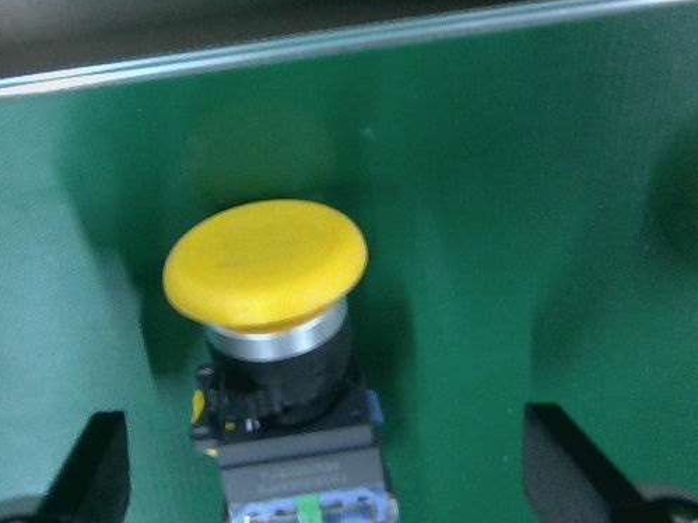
quick check: the yellow cap left or right of the tool tip
=> left
